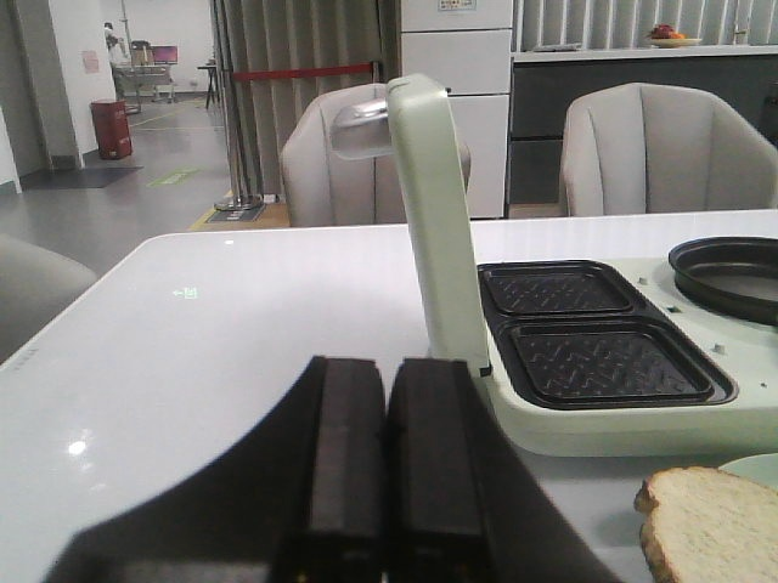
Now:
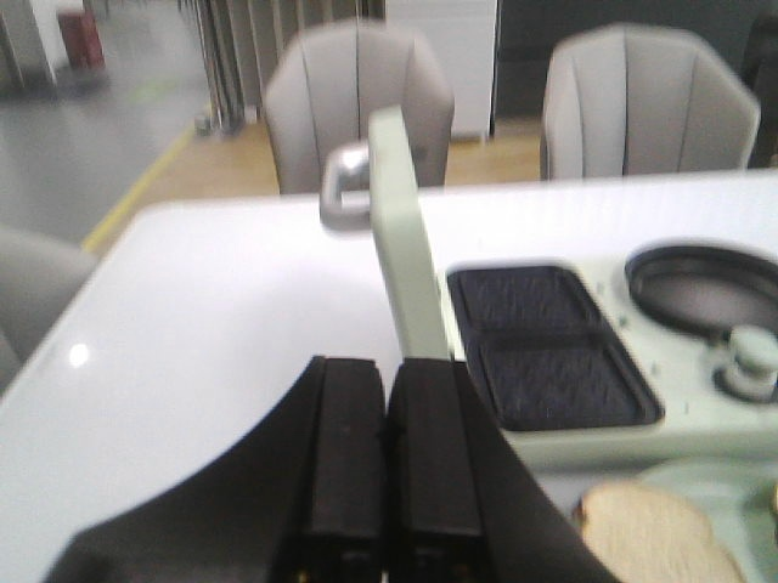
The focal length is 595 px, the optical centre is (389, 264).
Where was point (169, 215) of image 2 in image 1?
[178, 241]
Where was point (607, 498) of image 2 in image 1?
[678, 480]
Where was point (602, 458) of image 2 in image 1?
[664, 443]
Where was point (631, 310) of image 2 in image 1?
[680, 301]
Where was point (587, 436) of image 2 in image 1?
[646, 411]
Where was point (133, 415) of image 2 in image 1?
[115, 413]
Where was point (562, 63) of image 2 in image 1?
[579, 113]
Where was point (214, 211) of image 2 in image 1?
[224, 238]
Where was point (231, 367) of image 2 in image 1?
[230, 368]
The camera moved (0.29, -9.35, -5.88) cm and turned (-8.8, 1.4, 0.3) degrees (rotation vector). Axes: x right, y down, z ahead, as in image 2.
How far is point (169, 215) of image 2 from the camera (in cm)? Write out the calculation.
Same point in image 1: (178, 241)
Lens distortion: small
Corrected for the turn = (178, 241) rotated by (8.8, -1.4, -0.3) degrees = (157, 149)
Shift in y = 149 - 215 = -66 px
Pixels from centre = 149 - 264 = -115 px
Depth = (focal length × move down - pixels from centre × move ahead) / shift = (595 × (-9.35) - (-115) × (-5.88)) / (-66) = (-5563.25 - 676.2) / (-66) = -6239.45 / (-66) = 94.5 cm
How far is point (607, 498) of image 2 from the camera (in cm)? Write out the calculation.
Same point in image 1: (678, 480)
Lens distortion: small
Corrected for the turn = (678, 480) rotated by (8.8, -1.4, -0.3) degrees = (650, 378)
Shift in y = 378 - 498 = -120 px
Pixels from centre = 378 - 264 = 114 px
Depth = (focal length × move down - pixels from centre × move ahead) / shift = (595 × (-9.35) - 114 × (-5.88)) / (-120) = (-5563.25 - (-670.32)) / (-120) = -4892.93 / (-120) = 40.8 cm
